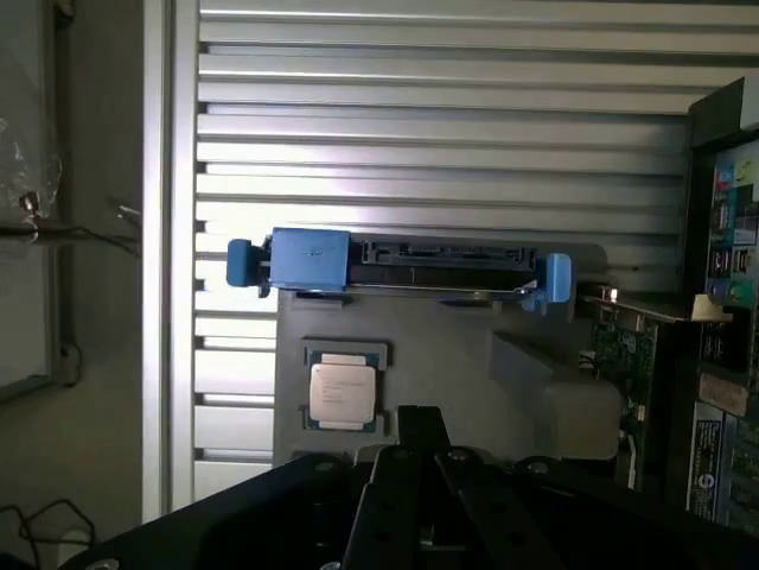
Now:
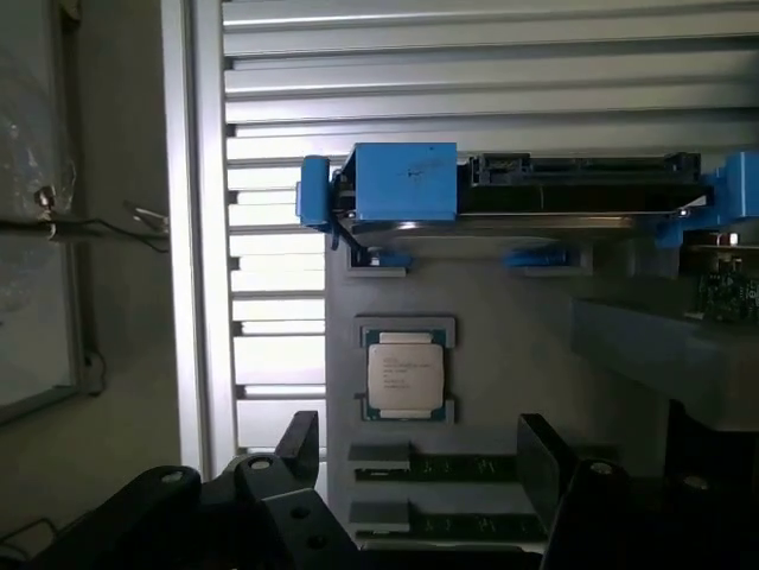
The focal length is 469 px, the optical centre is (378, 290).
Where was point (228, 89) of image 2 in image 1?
[200, 131]
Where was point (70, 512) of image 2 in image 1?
[39, 500]
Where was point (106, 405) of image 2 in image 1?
[80, 396]
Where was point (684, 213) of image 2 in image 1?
[523, 291]
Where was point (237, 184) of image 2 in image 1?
[205, 214]
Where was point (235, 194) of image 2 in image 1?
[202, 223]
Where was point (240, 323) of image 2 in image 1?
[202, 338]
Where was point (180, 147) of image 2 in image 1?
[155, 179]
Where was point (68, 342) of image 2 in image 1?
[45, 333]
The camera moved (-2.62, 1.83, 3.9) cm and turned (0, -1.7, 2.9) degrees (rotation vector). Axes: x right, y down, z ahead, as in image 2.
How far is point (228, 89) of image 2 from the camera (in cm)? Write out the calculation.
Match in image 1: (200, 131)
Lens distortion: small
With the camera's turn undone = (200, 131) rotated by (0, 1.7, -2.9) degrees = (208, 141)
Shift in y = 141 - 89 = 52 px
Pixels from centre = 141 - 290 = -149 px
Depth = (focal length * move down - pixels from centre * move ahead) / shift = (469 * 1.83 - (-149) * 3.9) / 52 = (858.27 - (-581.1)) / 52 = 1439.37 / 52 = 27.7 cm
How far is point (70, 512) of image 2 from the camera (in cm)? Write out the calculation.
Match in image 1: (39, 500)
Lens distortion: small
With the camera's turn undone = (39, 500) rotated by (0, 1.7, -2.9) degrees = (70, 512)
Shift in x = 70 - 70 = 0 px, too small to triangulate
Depth by eye: about 117.4 cm
